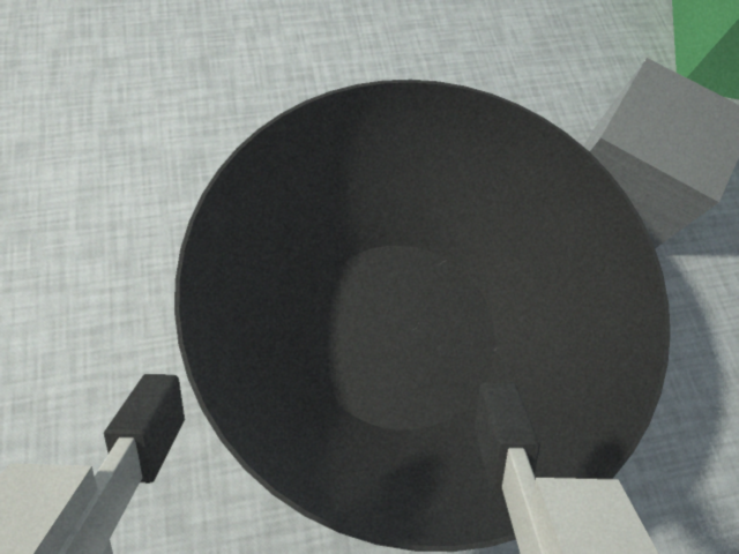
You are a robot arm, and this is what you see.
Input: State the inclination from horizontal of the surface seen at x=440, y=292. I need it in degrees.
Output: 0°
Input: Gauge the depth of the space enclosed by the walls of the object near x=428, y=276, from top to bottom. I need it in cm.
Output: 6.6 cm
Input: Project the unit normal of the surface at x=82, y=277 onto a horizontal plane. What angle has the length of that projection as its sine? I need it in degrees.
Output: 0°
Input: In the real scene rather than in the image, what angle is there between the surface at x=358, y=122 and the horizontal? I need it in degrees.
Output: 70°
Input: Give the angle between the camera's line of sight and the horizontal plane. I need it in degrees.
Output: 68°
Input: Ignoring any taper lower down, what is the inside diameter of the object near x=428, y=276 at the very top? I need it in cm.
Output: 15.6 cm
